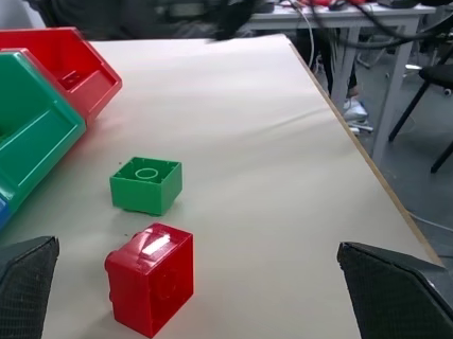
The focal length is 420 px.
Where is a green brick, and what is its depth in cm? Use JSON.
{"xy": [144, 184], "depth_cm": 24.3}
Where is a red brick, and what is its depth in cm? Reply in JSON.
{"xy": [149, 280], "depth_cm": 15.3}
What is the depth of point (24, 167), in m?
0.231
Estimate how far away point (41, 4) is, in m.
1.057
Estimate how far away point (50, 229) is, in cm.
24.0
